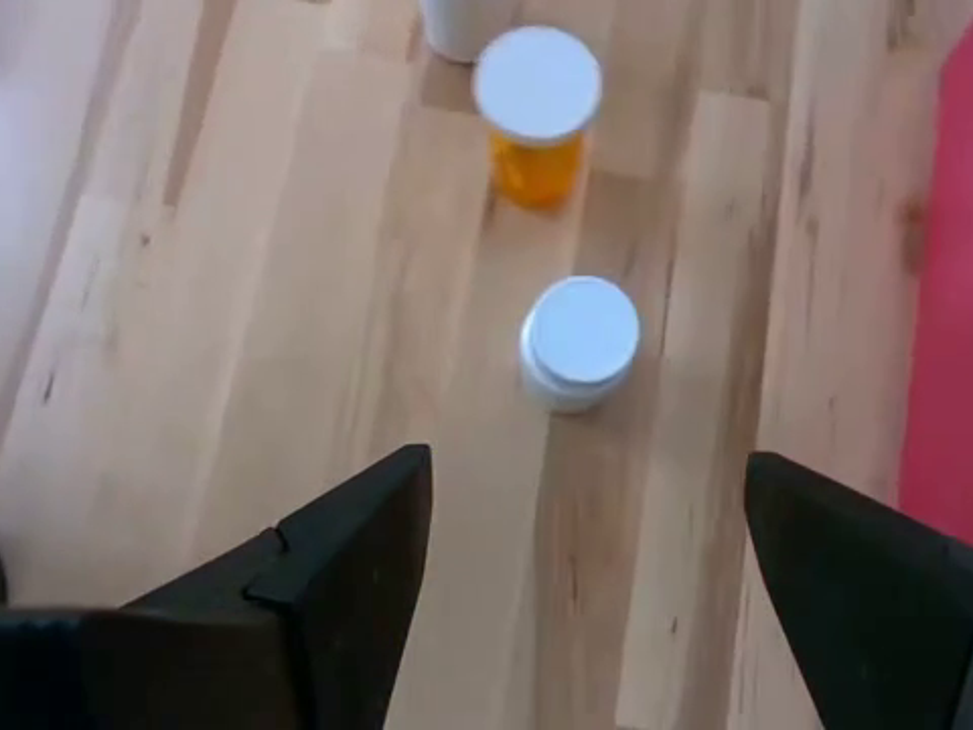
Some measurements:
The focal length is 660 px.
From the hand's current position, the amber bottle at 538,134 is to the left.
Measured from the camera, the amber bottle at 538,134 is 229 millimetres away.
